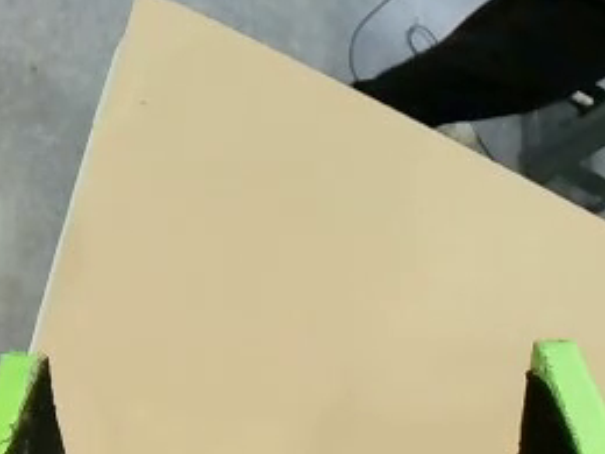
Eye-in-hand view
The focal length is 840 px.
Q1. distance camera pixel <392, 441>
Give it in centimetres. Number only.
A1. 50.7

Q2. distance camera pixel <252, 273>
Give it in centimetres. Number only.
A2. 49.7

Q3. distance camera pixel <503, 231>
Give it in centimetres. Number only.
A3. 63.2

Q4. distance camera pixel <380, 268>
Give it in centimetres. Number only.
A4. 55.2

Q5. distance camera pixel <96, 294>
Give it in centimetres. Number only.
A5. 43.8

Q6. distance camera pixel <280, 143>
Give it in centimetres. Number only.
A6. 54.3

